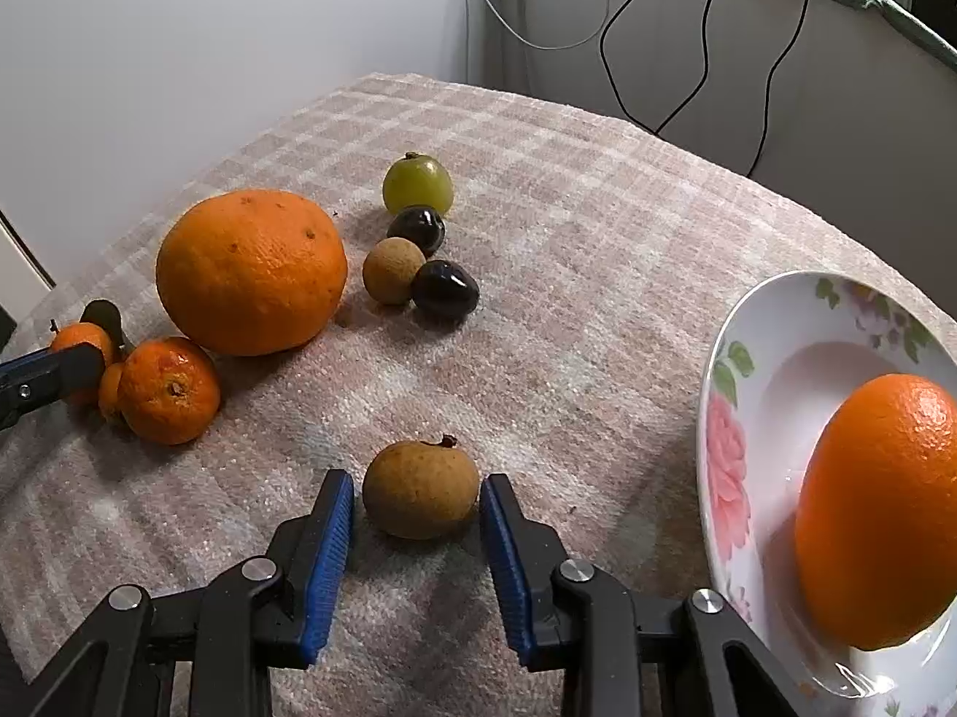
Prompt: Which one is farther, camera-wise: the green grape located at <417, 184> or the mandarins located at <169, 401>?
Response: The green grape

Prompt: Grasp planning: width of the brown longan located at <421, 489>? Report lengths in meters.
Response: 0.031 m

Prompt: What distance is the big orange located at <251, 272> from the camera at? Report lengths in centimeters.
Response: 13.6 cm

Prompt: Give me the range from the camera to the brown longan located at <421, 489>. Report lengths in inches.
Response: 4.3 in

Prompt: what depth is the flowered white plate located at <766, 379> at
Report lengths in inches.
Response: 4.5 in

